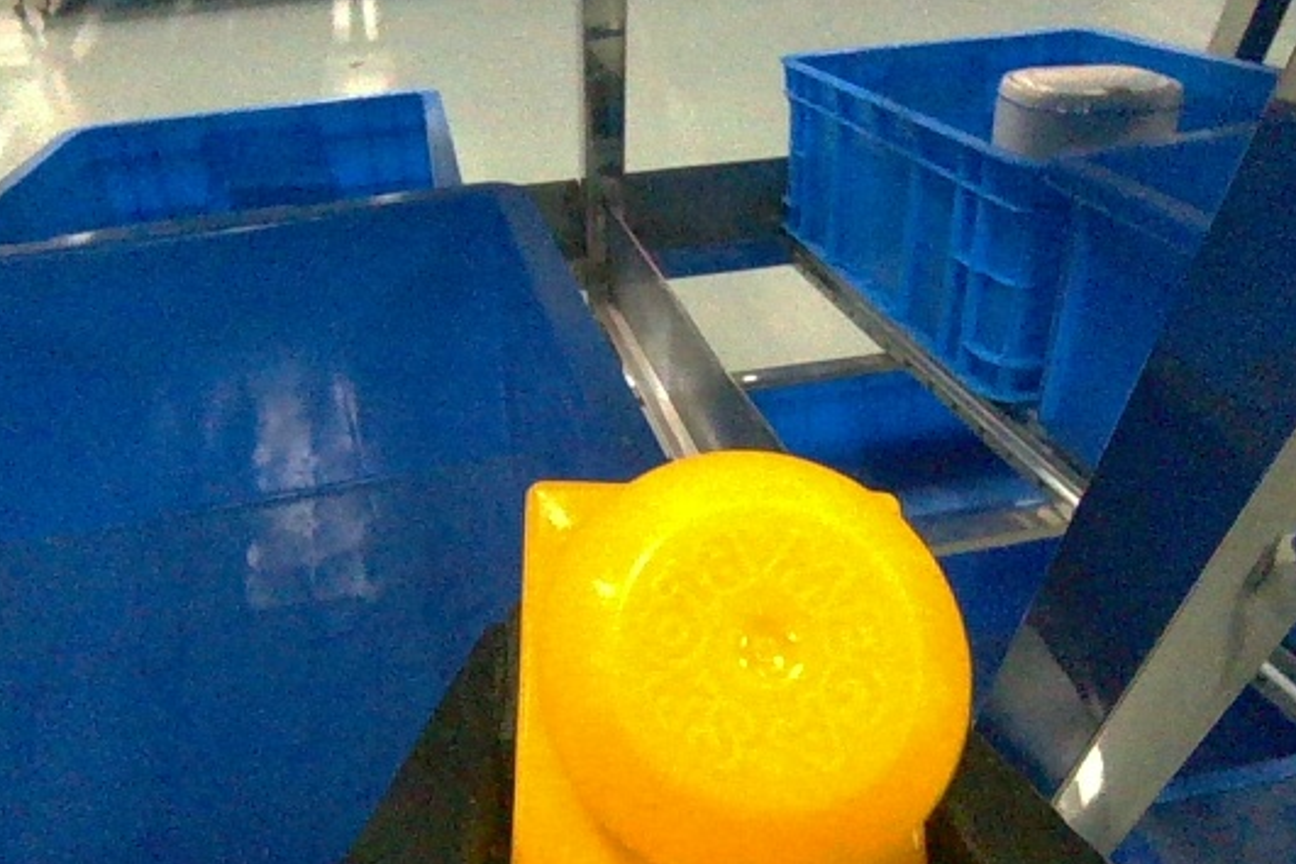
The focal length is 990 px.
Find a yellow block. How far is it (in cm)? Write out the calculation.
Location: (743, 738)
Edges: (517, 722), (963, 744)
Span in the image = sqrt((963 - 517)**2 + (744 - 722)**2) = 447 px
Physical span ~ 3.1 cm
Depth = focal length * physical span / span in the image = 990 * 3.1 / 447 = 6.9 cm
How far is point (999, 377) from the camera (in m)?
0.645
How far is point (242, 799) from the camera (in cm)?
41.8
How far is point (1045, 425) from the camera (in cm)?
63.0
